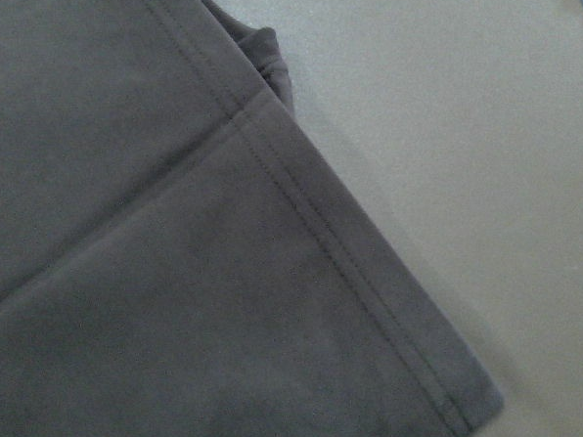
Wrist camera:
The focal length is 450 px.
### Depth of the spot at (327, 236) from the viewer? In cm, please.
approximately 17.4 centimetres

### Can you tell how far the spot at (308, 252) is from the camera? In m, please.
approximately 0.172 metres

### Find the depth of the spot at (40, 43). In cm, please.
approximately 20.7 centimetres

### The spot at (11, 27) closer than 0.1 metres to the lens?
no

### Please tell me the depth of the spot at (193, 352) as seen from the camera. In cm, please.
approximately 16.3 centimetres

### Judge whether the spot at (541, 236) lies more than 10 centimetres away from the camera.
yes

